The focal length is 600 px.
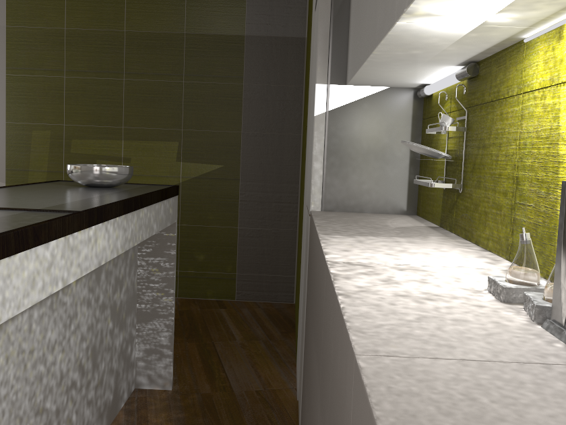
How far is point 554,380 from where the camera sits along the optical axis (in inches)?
27.1

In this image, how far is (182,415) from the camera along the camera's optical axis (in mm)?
3012

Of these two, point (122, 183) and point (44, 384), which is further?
point (122, 183)

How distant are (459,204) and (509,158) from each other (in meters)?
0.45

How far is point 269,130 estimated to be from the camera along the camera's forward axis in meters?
5.20

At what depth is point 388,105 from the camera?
257cm

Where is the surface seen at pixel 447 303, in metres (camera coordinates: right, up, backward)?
(0.28, -0.16, -1.03)

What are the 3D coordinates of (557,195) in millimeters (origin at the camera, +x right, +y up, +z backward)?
(567, 36, -1240)

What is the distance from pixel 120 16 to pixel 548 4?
4.61m

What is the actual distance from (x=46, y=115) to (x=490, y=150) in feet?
14.7

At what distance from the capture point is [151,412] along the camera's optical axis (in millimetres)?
3026

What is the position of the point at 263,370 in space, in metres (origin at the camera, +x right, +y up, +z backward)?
(-0.12, -0.97, -3.67)

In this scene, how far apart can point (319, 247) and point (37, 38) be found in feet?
14.4

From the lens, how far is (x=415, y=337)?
0.83 meters

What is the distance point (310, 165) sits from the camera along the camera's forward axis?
2.80 metres

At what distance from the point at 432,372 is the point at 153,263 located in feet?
8.85

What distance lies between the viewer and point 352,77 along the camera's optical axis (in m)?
2.31

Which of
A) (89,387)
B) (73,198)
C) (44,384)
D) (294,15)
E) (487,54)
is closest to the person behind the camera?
(487,54)

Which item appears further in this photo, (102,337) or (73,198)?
(102,337)

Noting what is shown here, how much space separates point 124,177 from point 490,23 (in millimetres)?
1971

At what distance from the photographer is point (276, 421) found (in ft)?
9.80

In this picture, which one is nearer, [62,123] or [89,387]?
[89,387]

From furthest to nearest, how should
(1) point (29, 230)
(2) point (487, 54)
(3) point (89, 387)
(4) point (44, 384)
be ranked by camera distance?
(3) point (89, 387), (4) point (44, 384), (2) point (487, 54), (1) point (29, 230)
